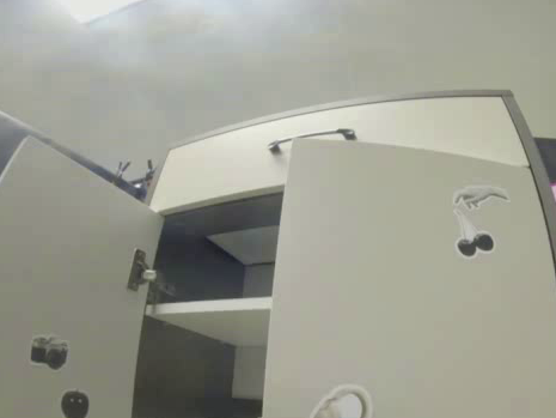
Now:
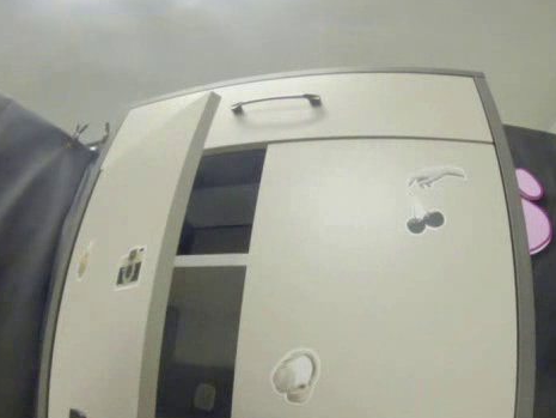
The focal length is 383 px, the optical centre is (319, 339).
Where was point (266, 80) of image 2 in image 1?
[299, 115]
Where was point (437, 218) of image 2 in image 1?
[485, 240]
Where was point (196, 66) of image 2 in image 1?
[226, 101]
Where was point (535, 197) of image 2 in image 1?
out of view
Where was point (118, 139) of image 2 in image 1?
[163, 178]
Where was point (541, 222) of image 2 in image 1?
out of view
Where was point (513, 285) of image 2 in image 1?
out of view
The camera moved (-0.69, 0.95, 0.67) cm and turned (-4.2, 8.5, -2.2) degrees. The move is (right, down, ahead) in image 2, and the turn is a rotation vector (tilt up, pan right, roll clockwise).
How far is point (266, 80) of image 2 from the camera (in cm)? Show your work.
Same point in image 1: (299, 115)
Lens distortion: too large to triangulate
Depth by eye ≈ 42.6 cm
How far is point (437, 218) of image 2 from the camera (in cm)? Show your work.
Same point in image 1: (485, 240)
Lens distortion: too large to triangulate
Depth by eye ≈ 34.4 cm
